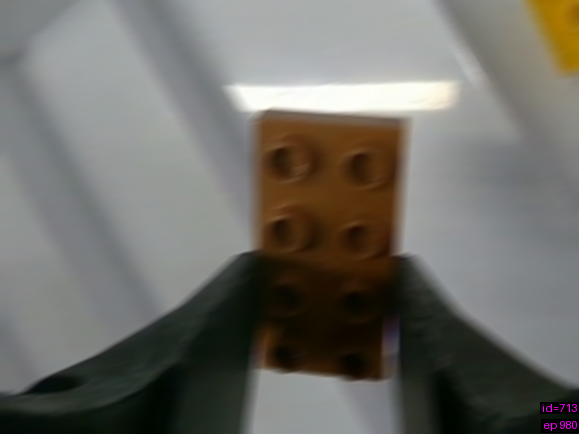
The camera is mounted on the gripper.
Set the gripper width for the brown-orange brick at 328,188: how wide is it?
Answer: 1.2 inches
